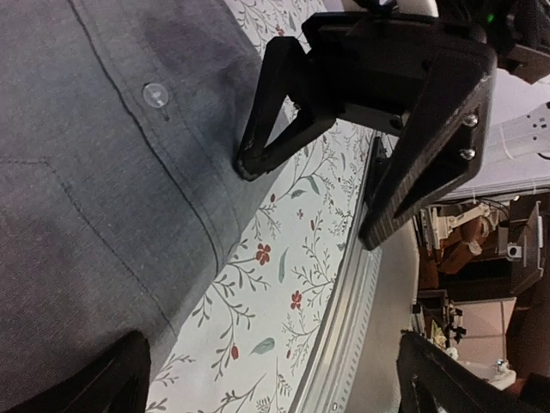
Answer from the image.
Input: What depth does the camera see the point at column 248, row 302 at in metres? Leave out the unit.
Output: 0.203
Input: What depth does the camera see the point at column 412, row 287 at in metres? Leave out the unit.
Output: 0.750
Input: What depth does the camera see the point at column 385, row 193 at in metres? Leave out the unit.
Output: 0.094
Input: What depth does the camera see the point at column 276, row 313 at in metres? Leave out the unit.
Output: 0.227
Input: What depth does the camera see the point at column 511, row 59 at in metres? Leave out the unit.
Output: 0.138
Input: What depth does the camera see the point at column 85, row 275 at in metres? Leave out the unit.
Output: 0.080
Input: How far is the point at column 102, row 74 from me, looking through this camera in metres? Leave out the unit.
Output: 0.096
